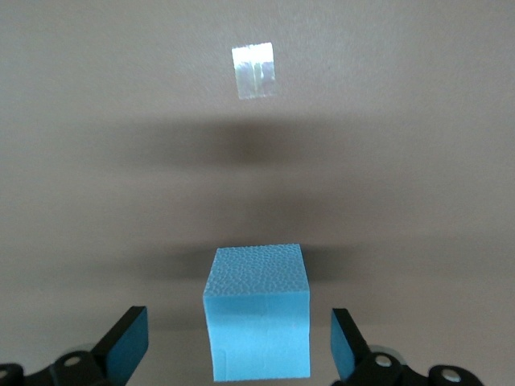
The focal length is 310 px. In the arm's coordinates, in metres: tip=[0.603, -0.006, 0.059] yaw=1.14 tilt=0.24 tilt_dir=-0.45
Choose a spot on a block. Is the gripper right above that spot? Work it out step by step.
Block: at (259, 310)
Spot straight below the gripper: (241, 297)
Gap right in the image: about 0.010 m
Gap up in the image: about -0.007 m
Image right, in the arm's axes = (cos(yaw), sin(yaw)) = (cos(1.14), sin(1.14)) = (0.418, 0.909)
Image up, in the arm's axes = (-sin(yaw), cos(yaw)) = (-0.909, 0.418)
Move = gap right * image right + gap up * image up = 0.010 * (0.418, 0.909) + (-0.007) * (-0.909, 0.418) = (0.011, 0.006) m
New position = tip + move = (0.603, -0.006) + (0.011, 0.006) = (0.614, 0.000) m
Distance to move = sqrt(0.011^2 + 0.006^2) = 0.013 m
Lined up (within 0.02 m)? 0.013 < 0.02, so yes
